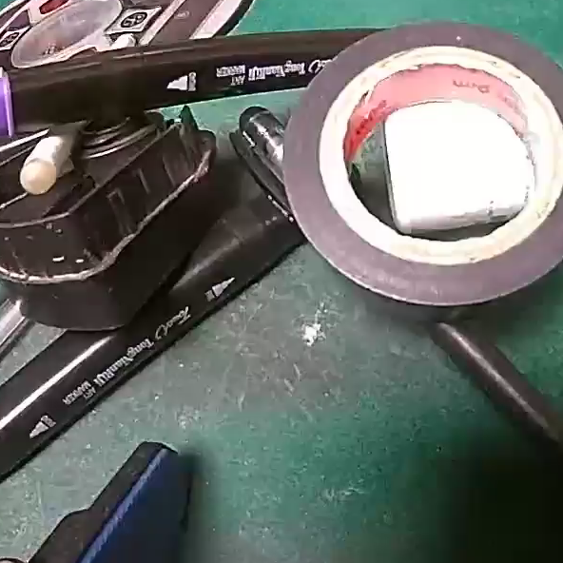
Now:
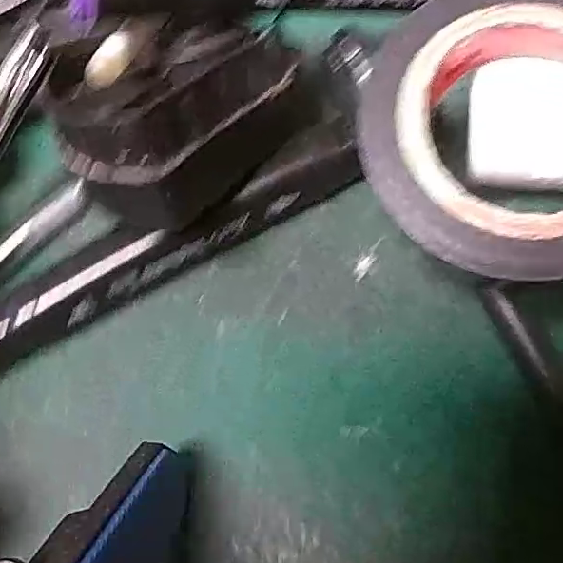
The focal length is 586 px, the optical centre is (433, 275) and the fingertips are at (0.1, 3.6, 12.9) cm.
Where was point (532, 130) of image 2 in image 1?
[449, 168]
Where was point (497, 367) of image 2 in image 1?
[462, 400]
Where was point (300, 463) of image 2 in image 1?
[291, 538]
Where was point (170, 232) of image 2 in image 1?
[115, 332]
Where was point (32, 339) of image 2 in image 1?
out of view
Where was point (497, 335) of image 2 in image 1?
[456, 368]
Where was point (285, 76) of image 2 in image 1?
[202, 162]
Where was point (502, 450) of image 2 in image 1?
[483, 480]
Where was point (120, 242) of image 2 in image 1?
[67, 351]
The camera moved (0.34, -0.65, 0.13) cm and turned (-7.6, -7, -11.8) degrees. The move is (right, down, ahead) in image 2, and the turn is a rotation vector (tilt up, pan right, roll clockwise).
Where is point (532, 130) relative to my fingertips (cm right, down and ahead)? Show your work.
Match in image 1: (449, 168)
Lens distortion: small
Without the rotation = (449, 168) rotated by (7.6, 7, 11.8) degrees = (554, 97)
Parallax in y = 97 - 130 = -33 px
Pixels from centre = 97 - 275 = -178 px
Depth = (focal length * move down - pixels from centre * move ahead) / parallax = (586 * (-0.65) - (-178) * 0.13) / (-33) = (-380.9 - (-23.14)) / (-33) = -357.76 / (-33) = 10.8 cm
Right of the camera = (x - centre x) * depth / focal length = (532 - 433) * 10.8 / 586 = 1.8 cm
Down from the camera = (y - centre y) * depth / focal length = (130 - 275) * 10.8 / 586 = -2.7 cm
Offset = (right, down, depth) - fingertips = (1.8, -2.7, 10.8) - (0.1, 3.6, 12.9) = (1.7, -6.3, -2.1) cm
Between the fingers? no
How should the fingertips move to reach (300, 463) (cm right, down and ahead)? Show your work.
Match in image 1: (291, 538)
Lens distortion: too large to triangulate
Estimated depth: about 11.2 cm
Right of the camera: about -2.7 cm
Down from the camera: about 3.8 cm
Offset = (right, down, depth) - fingertips = (-2.7, 3.8, 11.2) - (0.1, 3.6, 12.9) = (-2.8, 0.2, -1.7) cm
Between the fingers? maybe
